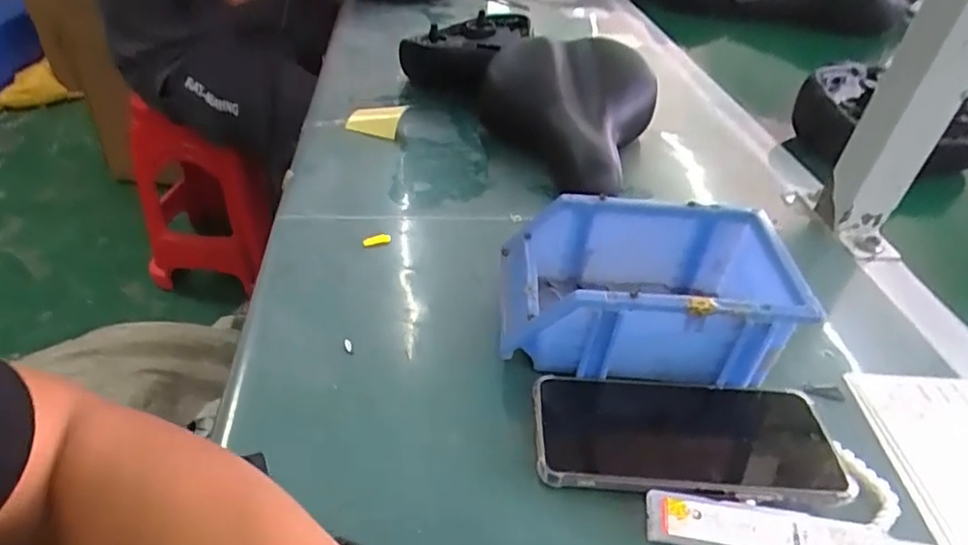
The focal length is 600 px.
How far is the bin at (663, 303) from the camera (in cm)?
41.9
